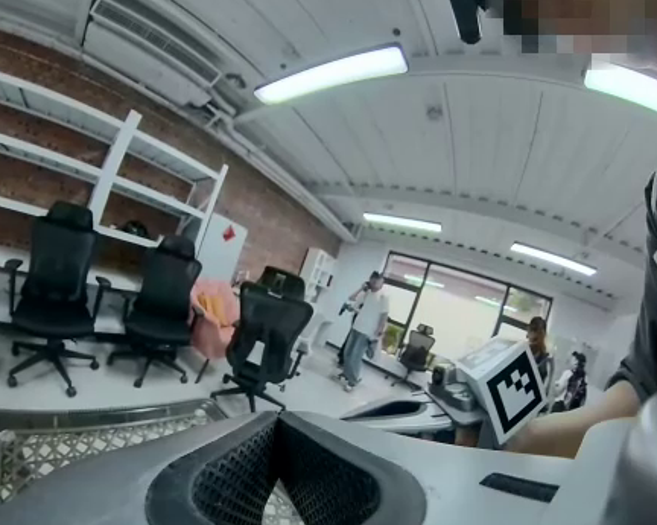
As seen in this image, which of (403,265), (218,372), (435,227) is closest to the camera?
(218,372)

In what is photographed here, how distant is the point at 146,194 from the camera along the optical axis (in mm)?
1539

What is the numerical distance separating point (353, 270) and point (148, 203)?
431.6 cm

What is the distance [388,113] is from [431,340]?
11.974ft

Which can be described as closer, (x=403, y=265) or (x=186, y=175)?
(x=186, y=175)

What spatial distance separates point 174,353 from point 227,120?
253.5 centimetres

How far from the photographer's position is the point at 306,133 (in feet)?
9.15

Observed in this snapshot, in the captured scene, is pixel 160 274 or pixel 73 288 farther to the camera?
pixel 160 274

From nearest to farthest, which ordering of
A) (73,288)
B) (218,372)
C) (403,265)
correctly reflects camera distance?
1. (73,288)
2. (218,372)
3. (403,265)

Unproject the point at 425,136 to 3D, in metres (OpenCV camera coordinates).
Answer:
(1.007, -1.278, 2.265)

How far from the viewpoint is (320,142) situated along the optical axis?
114.78 inches

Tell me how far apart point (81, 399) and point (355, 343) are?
110.14 inches

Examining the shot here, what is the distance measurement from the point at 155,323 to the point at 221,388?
0.79 metres

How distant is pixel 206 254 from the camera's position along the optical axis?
2140mm

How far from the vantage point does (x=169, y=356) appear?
5.278 ft

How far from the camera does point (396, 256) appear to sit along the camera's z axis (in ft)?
17.71

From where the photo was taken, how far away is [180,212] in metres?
2.19

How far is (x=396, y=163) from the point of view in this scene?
2.89 m

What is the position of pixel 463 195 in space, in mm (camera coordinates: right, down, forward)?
(1768, -894, 2959)

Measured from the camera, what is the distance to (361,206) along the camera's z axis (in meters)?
4.42

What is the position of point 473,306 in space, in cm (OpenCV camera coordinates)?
(295.1, 78.7, 443.3)

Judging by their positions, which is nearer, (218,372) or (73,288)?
(73,288)

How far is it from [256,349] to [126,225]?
1630mm
